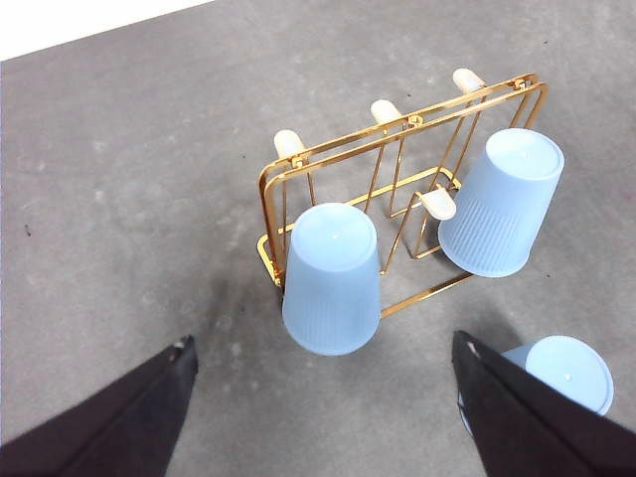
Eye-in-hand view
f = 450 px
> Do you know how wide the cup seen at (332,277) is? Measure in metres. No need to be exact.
0.06 metres
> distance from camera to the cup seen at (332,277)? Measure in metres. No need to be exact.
0.28 metres
